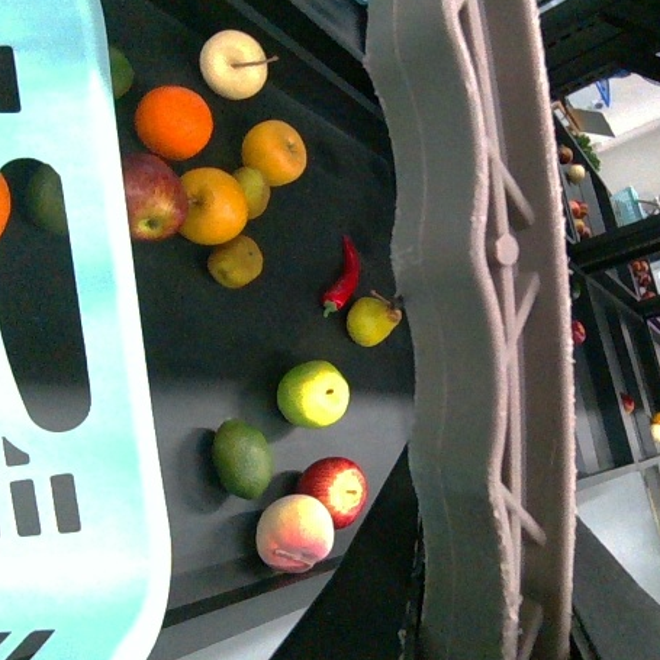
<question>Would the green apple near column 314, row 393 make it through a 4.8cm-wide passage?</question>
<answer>nope</answer>
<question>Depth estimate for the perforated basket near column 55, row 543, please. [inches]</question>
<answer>9in</answer>
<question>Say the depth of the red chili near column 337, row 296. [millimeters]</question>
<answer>754mm</answer>
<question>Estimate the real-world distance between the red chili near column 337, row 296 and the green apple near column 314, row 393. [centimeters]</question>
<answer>18cm</answer>
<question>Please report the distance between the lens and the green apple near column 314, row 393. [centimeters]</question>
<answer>62cm</answer>
